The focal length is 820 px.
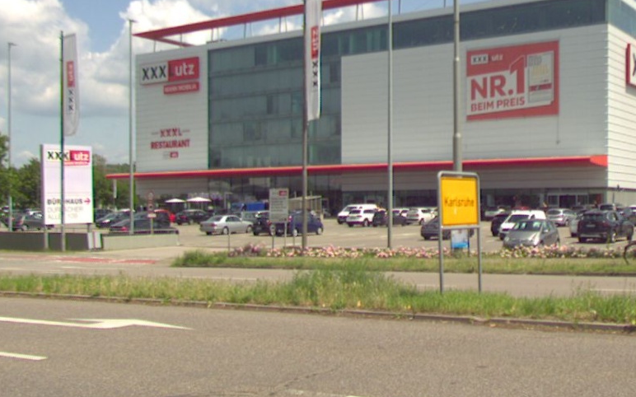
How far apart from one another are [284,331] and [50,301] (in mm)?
5921

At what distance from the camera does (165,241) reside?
158ft

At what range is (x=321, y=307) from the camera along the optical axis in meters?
10.7

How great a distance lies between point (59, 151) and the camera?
4657 cm

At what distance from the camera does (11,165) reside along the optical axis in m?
53.1

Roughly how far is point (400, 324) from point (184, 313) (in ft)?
10.9

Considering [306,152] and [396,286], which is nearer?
[396,286]

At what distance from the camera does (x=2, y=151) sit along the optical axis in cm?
5250

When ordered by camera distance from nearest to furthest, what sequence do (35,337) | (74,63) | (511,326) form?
(511,326)
(35,337)
(74,63)

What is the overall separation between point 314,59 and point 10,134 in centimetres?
3332

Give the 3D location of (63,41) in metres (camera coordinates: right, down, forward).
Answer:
(-13.11, -7.93, 44.31)

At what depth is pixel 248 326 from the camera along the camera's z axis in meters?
9.93

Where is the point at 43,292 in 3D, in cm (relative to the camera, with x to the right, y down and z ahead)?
(-466, 158, 1455)

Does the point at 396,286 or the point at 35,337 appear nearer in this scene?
the point at 35,337

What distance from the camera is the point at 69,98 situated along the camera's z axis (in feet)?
144

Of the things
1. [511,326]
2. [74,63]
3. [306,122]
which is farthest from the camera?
[74,63]

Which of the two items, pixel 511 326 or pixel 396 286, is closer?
pixel 511 326

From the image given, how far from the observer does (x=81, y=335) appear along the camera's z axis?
9.86m

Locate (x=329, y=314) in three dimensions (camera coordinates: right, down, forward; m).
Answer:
(0.16, 1.43, 10.45)

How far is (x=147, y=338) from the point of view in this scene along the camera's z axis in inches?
370

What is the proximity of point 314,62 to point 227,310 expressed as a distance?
24012mm

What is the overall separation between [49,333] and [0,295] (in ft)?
17.3

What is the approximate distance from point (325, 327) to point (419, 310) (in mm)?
1174
